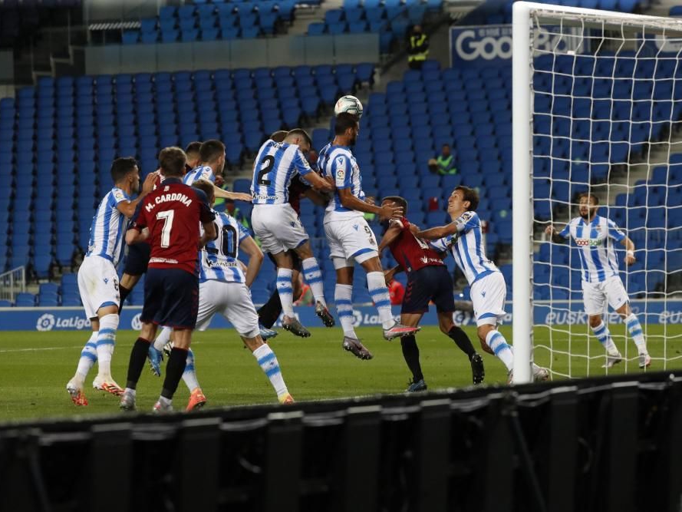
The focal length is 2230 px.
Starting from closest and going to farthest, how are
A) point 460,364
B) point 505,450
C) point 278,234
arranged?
point 505,450 → point 278,234 → point 460,364

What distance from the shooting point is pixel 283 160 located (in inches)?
772

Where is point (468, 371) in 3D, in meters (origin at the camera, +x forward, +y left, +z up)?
(23.43, -1.34, -1.21)

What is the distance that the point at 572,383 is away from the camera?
32.1ft

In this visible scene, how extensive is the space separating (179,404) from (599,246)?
9.97 metres

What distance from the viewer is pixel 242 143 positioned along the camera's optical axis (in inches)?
2101

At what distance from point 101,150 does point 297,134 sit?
34377mm

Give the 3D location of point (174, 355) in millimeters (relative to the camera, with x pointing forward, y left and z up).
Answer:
(15444, 1151, -684)

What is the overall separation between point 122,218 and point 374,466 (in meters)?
10.9

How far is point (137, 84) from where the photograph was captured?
2275 inches

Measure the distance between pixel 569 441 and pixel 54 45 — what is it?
5073 centimetres

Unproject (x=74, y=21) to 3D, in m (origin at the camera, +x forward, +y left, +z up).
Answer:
(58.38, 6.97, 6.13)

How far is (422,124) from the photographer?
172 ft

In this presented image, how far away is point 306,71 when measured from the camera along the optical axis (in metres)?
56.5

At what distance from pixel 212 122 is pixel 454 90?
5944 mm

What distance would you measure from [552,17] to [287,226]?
5083 millimetres

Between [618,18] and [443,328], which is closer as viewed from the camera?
[618,18]

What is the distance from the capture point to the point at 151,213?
50.6 feet

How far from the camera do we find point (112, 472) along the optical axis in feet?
24.0

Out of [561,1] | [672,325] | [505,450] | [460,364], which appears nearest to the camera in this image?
[505,450]

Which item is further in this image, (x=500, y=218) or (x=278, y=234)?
(x=500, y=218)

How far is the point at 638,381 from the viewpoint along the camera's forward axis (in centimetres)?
1025
